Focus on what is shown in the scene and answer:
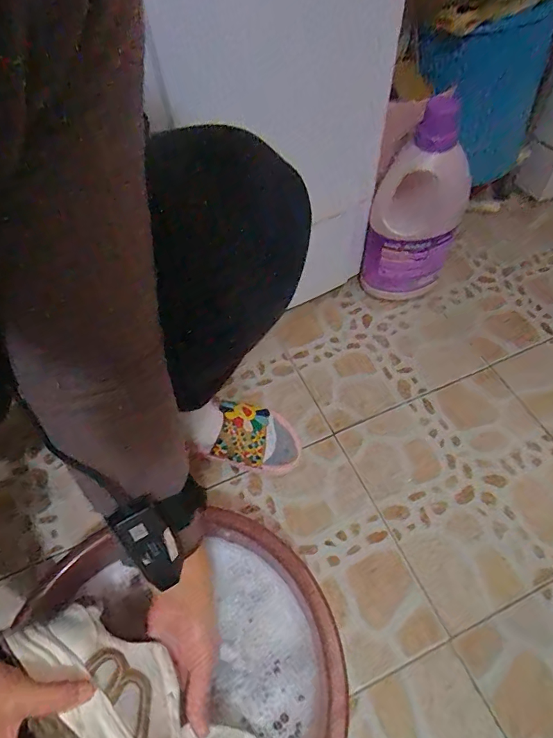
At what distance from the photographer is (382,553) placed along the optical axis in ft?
1.932

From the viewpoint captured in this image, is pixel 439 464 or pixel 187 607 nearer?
pixel 187 607

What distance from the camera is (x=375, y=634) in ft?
1.771

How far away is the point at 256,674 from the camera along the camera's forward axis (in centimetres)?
47.7

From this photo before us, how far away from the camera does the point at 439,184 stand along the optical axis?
68.0 centimetres

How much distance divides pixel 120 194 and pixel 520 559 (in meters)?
0.623

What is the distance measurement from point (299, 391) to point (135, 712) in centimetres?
46.8

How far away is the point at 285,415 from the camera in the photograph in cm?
70.8

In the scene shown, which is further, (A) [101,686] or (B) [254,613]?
(B) [254,613]

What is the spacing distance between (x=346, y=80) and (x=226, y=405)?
1.602 ft

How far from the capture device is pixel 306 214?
0.336m

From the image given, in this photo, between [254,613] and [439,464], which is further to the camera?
[439,464]

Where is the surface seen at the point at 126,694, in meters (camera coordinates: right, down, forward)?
(-0.130, 0.282, 0.380)

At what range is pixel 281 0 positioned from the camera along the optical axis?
2.058 feet

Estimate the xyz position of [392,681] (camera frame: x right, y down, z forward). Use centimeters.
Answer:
(13.5, 36.3, 51.2)

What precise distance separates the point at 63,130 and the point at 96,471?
23.5cm

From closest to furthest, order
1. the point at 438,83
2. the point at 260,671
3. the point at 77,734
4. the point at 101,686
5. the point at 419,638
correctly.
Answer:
1. the point at 77,734
2. the point at 101,686
3. the point at 260,671
4. the point at 419,638
5. the point at 438,83

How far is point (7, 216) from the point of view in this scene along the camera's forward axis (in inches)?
11.08

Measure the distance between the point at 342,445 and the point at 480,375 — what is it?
261 mm

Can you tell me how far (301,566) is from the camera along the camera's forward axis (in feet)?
1.603

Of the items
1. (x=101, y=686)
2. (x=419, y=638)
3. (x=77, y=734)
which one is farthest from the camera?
(x=419, y=638)

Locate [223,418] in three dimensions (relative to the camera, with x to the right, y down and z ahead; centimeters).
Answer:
(-7.6, 7.1, 63.4)

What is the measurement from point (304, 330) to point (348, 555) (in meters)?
0.384
